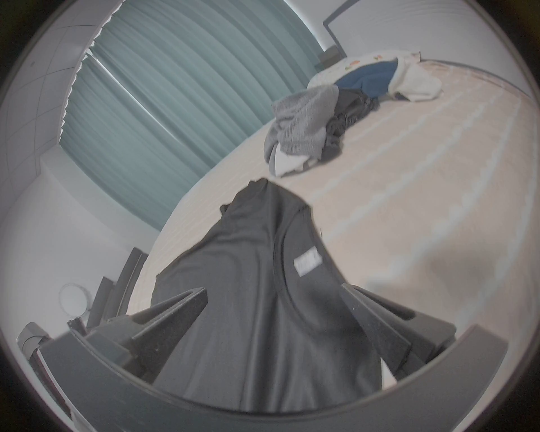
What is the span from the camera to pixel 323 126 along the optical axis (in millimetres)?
251

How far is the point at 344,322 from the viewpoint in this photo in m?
0.104

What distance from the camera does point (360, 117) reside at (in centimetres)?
27.7

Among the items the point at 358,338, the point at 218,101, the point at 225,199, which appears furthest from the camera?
the point at 218,101

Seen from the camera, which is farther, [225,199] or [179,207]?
[179,207]

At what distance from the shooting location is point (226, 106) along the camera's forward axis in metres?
1.157

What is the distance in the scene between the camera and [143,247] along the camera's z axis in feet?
6.044

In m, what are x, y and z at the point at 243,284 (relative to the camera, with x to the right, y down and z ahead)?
(-0.038, 0.102, 0.202)

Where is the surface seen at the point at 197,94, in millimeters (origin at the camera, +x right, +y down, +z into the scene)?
(-678, -1138, 1032)

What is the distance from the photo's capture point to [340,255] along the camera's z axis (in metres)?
0.148

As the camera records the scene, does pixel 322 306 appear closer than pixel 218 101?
Yes

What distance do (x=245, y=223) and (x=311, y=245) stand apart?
15.1 centimetres

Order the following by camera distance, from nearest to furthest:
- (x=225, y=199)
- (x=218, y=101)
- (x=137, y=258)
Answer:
(x=225, y=199), (x=218, y=101), (x=137, y=258)

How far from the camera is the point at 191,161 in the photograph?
149.5 centimetres

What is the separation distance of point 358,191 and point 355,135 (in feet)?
0.554

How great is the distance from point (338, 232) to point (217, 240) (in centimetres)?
26.2

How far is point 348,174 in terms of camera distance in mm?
208

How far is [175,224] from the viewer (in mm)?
854

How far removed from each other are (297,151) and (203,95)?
1450mm

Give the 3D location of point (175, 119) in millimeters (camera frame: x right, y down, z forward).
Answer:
(-953, -983, 1155)

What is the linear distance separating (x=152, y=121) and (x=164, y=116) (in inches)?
6.71

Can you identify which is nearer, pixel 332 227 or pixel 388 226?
pixel 388 226

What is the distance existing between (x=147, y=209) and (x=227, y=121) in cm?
183.9
